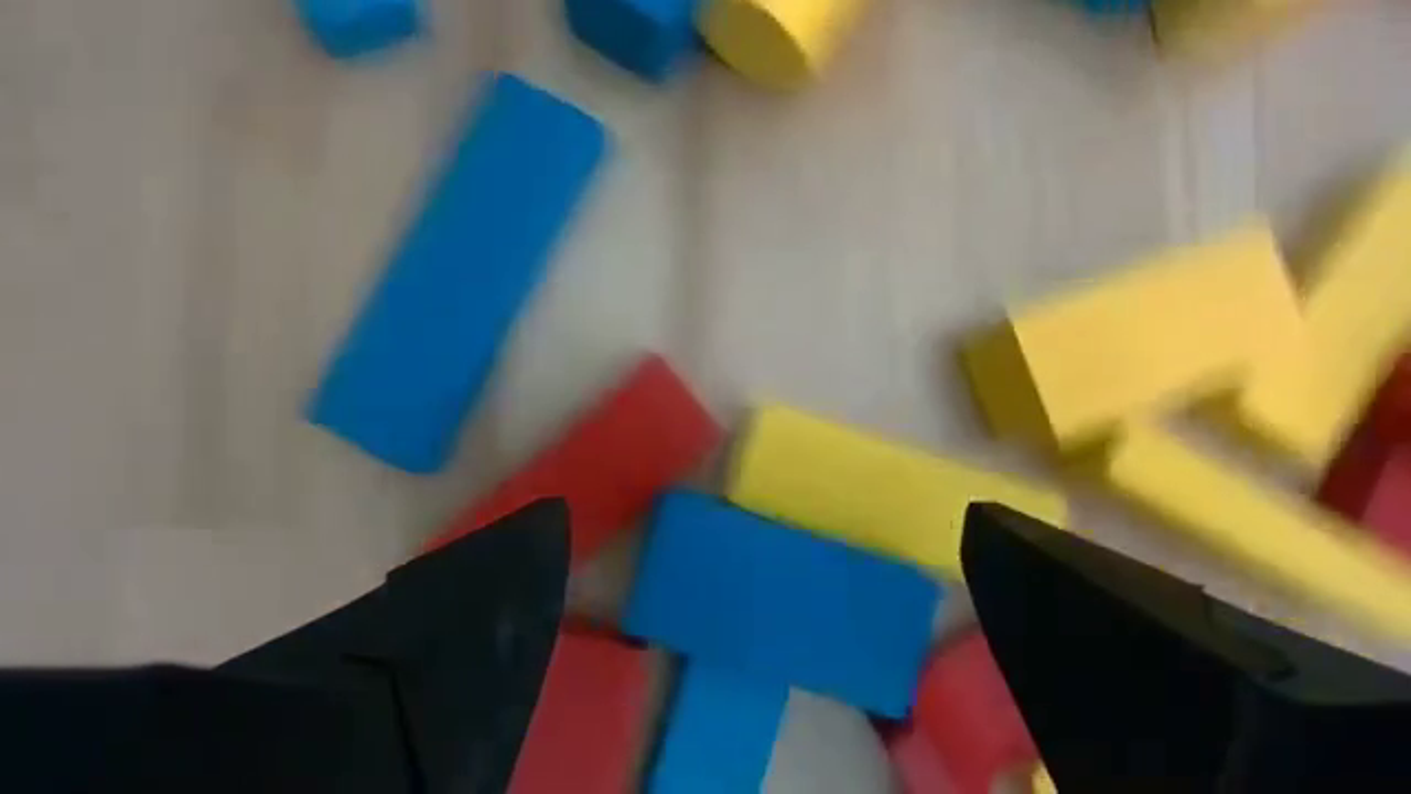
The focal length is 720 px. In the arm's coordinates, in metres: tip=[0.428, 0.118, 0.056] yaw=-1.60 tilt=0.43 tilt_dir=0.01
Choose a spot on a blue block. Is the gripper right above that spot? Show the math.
Blue block: at (785, 601)
Spot straight below the gripper: (760, 504)
Offset right in the image: about 0.006 m
Offset up in the image: about -0.019 m
Image right, in the arm's axes = (cos(yaw), sin(yaw)) = (cos(-1.60), sin(-1.60)) = (-0.029, -1.000)
Image up, in the arm's axes = (-sin(yaw), cos(yaw)) = (1.000, -0.029)
Move = offset right * image right + offset up * image up = 0.006 * (-0.029, -1.000) + (-0.019) * (1.000, -0.029) = (-0.019, -0.005) m
Goal = tip + move = (0.428, 0.118) + (-0.019, -0.005) = (0.409, 0.113) m
Length of the move = sqrt((-0.019)^2 + (-0.005)^2) = 0.01965 m
Lined up (within 0.02 m)? 0.01965 < 0.02, so yes
